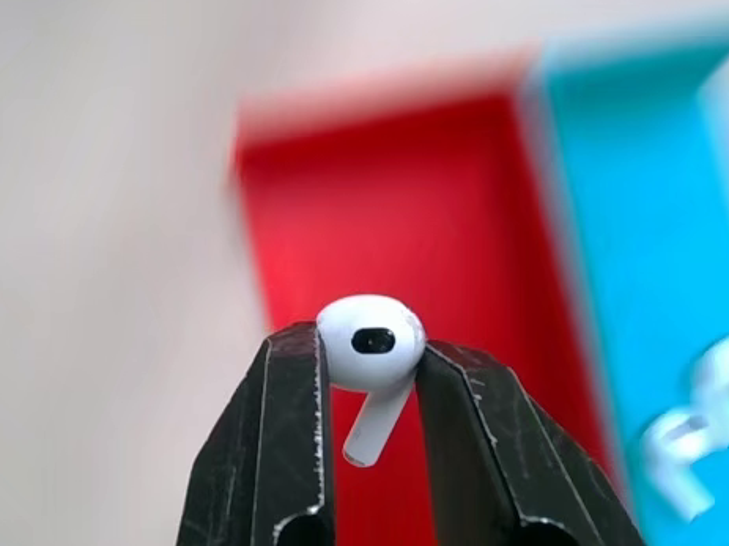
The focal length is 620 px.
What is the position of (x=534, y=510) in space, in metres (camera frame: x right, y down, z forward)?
(0.017, 0.024, 0.061)

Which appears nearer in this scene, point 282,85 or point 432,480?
point 432,480

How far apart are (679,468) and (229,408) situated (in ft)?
0.51

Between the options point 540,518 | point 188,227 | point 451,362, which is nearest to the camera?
point 540,518

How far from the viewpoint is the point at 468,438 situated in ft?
0.23

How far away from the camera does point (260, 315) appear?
0.17 meters

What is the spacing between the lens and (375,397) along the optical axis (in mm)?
104

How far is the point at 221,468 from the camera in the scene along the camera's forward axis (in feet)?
0.21

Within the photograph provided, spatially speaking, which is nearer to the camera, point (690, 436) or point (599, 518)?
point (599, 518)

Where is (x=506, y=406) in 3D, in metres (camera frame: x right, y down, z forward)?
(0.017, 0.016, 0.074)

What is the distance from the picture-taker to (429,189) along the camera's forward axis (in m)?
0.17

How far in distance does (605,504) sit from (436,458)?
0.03m

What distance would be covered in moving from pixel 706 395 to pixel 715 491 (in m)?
0.03

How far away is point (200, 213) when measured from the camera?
169 mm

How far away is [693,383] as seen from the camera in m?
0.18

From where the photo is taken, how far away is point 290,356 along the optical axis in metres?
0.08

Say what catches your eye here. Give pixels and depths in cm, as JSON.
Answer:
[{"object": "single earbud", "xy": [370, 354], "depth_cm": 9.6}]

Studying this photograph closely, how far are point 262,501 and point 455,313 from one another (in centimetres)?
11.9
